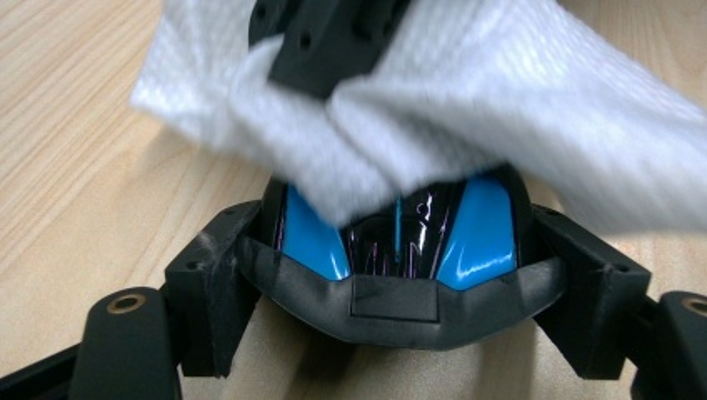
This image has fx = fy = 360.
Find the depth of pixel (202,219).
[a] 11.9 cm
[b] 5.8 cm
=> [a] 11.9 cm
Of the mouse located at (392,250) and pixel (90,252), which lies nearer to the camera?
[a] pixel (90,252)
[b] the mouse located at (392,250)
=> [b] the mouse located at (392,250)
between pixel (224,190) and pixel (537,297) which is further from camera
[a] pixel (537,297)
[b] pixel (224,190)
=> [b] pixel (224,190)
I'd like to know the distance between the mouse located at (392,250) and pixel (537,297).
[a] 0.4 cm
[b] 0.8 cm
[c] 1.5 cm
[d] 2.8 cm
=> [d] 2.8 cm
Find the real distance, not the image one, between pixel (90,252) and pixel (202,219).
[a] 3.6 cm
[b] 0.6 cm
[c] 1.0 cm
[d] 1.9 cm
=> [a] 3.6 cm
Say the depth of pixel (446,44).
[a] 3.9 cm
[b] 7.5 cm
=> [b] 7.5 cm
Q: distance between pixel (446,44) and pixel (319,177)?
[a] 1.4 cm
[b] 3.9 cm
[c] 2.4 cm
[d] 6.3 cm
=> [b] 3.9 cm
